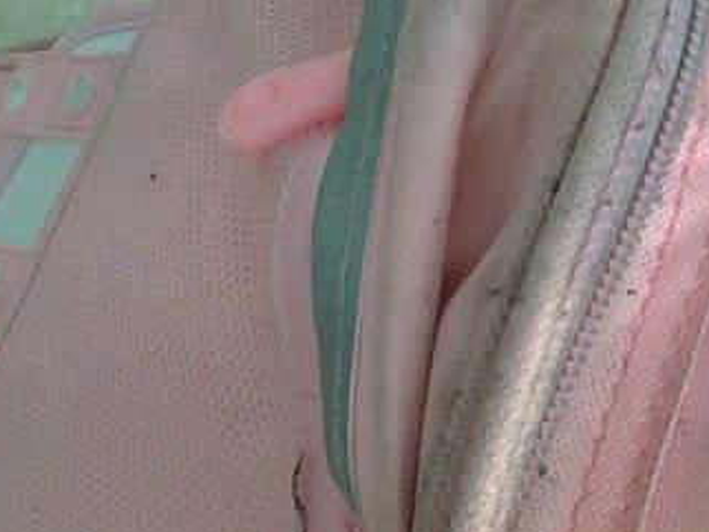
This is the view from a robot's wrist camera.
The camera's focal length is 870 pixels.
**Question:** How far is pixel (x=564, y=305) from where the picture was taken, in cm?
**Answer:** 8.9 cm

**Question:** Find the distance between pixel (x=509, y=416) and the camera. (in cm)
**Answer:** 8.4 cm

**Question:** Let me know the depth of pixel (x=626, y=197). (in cm)
**Answer:** 9.5 cm

**Question:** Depth reading at pixel (x=520, y=352), in cm?
**Answer:** 8.7 cm

